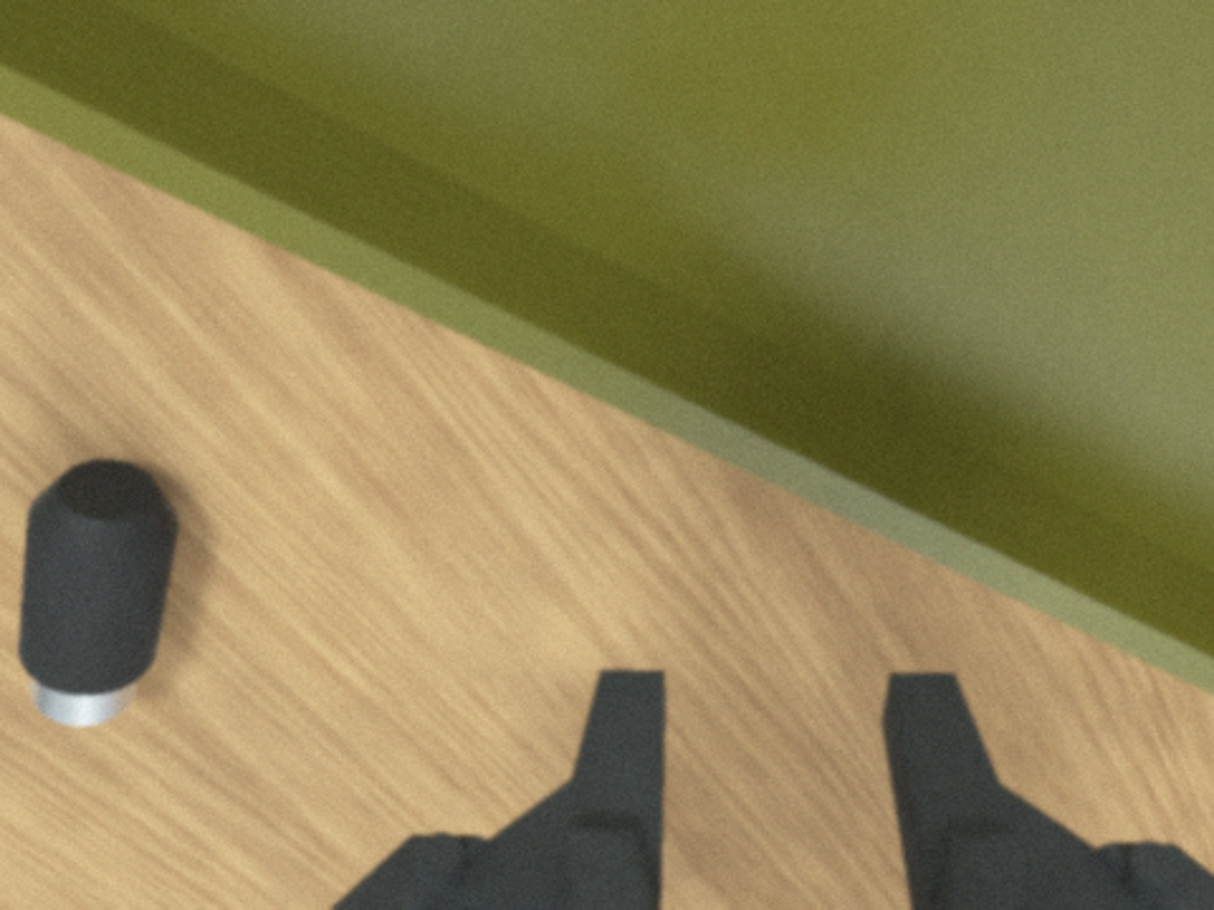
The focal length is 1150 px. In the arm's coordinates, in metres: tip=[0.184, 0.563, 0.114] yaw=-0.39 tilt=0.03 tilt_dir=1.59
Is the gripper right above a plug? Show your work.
Plug: pixel (94, 587)
Spot straight below the gripper: (756, 376)
Gap right in the picture ≈ -0.104 m
Gap up in the picture ≈ -0.026 m
Picture right, in the arm's axes = (cos(yaw), sin(yaw)) = (cos(-0.39), sin(-0.39)) = (0.925, -0.380)
Picture up, in the arm's axes = (-sin(yaw), cos(yaw)) = (0.380, 0.925)
Move = gap right × picture right + gap up × picture up = -0.104 × (0.925, -0.380) + (-0.026) × (0.380, 0.925) = (-0.106, 0.015) m
Target = tip + move = (0.184, 0.563) + (-0.106, 0.015) = (0.078, 0.578) m
Distance to move = √((-0.106)² + 0.015²) = 0.107 m
Lined up (within 0.02 m)? 0.107 ≥ 0.02, so no
